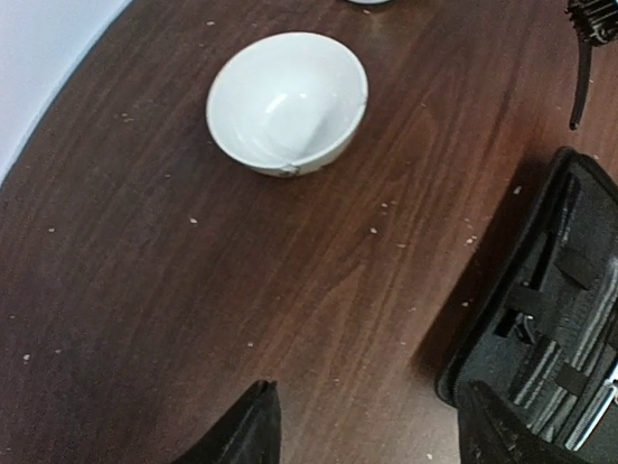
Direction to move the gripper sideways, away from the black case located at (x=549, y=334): left.
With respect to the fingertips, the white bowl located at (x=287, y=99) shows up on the left side of the frame.
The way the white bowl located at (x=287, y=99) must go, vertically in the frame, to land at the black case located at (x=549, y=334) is down.
